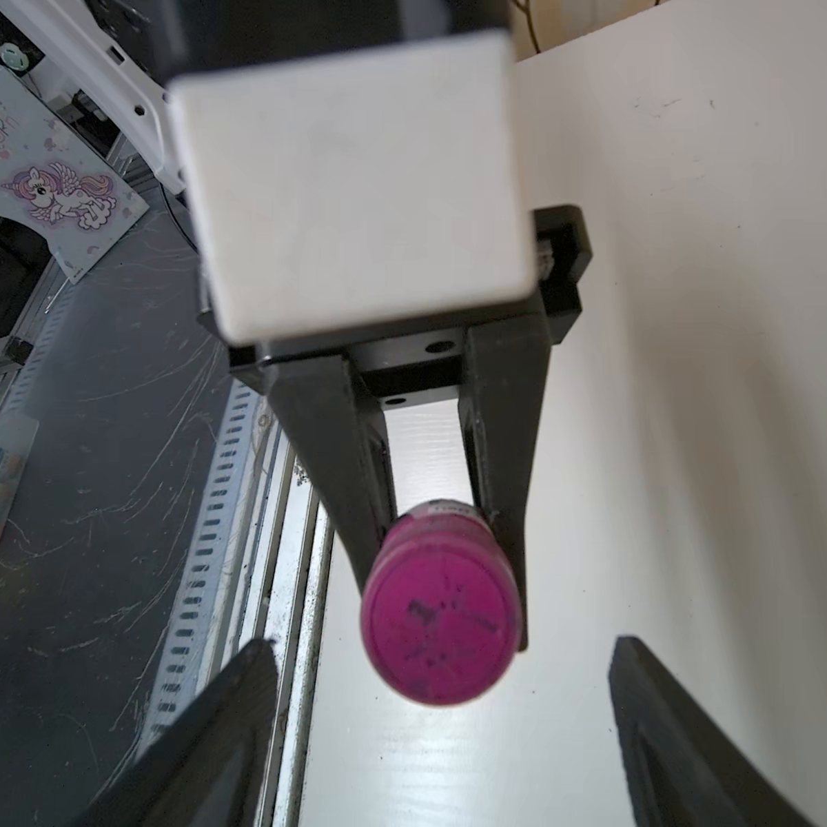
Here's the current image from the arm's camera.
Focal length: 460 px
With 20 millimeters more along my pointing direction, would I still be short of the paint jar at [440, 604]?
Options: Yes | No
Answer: No
